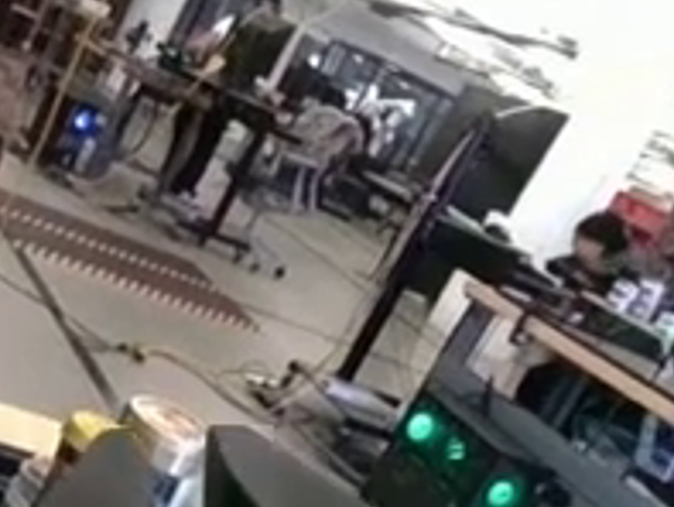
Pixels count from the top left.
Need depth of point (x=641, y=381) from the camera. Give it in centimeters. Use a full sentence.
Point (x=641, y=381) is at a depth of 345.7 cm.
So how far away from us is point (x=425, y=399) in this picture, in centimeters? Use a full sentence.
Looking through the camera, point (x=425, y=399) is about 382.6 cm away.
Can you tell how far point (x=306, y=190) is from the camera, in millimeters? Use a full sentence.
Seen from the camera, point (x=306, y=190) lies at a depth of 5973 mm.
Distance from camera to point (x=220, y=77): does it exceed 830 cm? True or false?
false
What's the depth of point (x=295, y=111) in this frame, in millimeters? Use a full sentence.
In camera coordinates, point (x=295, y=111) has a depth of 5674 mm.
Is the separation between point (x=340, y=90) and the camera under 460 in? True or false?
true
